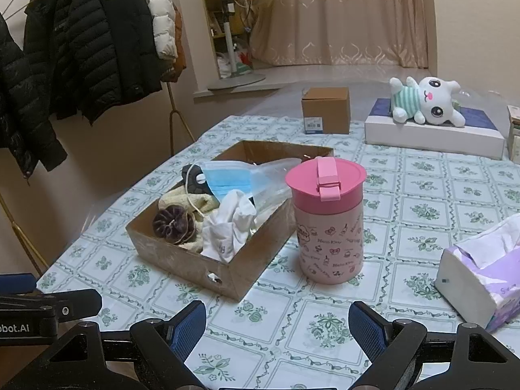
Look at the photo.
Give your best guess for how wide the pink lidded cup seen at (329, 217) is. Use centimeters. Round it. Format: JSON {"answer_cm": 8}
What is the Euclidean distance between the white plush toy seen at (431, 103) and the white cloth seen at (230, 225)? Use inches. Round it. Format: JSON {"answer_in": 22}
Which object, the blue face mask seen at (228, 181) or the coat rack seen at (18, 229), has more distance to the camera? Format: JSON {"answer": "coat rack"}
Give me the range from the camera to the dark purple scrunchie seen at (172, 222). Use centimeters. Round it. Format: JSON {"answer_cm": 42}
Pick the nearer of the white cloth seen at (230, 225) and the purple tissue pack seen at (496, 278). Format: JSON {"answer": "purple tissue pack"}
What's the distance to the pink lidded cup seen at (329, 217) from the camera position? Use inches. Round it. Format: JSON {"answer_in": 13}
